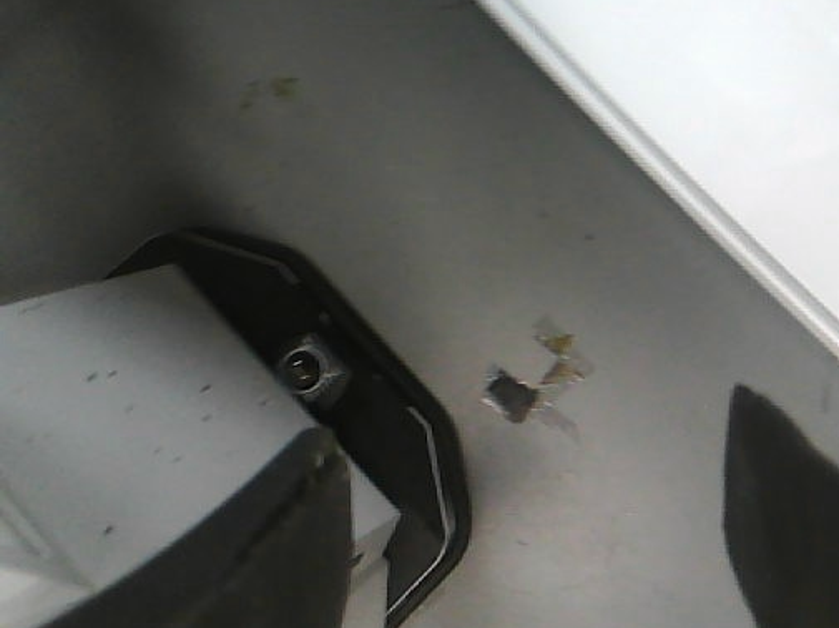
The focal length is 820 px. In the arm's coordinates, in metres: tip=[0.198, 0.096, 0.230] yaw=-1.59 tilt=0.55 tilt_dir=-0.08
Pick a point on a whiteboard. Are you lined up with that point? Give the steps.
Whiteboard: pixel (798, 29)
Spot straight below the gripper: (519, 422)
Error right in the picture ≈ 0.113 m
Error up in the picture ≈ 0.161 m
Picture right, in the arm's axes = (cos(yaw), sin(yaw)) = (cos(-1.59), sin(-1.59)) = (-0.019, -1.000)
Picture up, in the arm's axes = (-sin(yaw), cos(yaw)) = (1.000, -0.019)
Move = error right × picture right + error up × picture up = 0.113 × (-0.019, -1.000) + 0.161 × (1.000, -0.019) = (0.159, -0.116) m
New position = tip + move = (0.198, 0.096) + (0.159, -0.116) = (0.357, -0.020) m
Length of the move = √(0.159² + (-0.116)²) = 0.197 m
Lined up (within 0.02 m)? 0.197 ≥ 0.02, so no
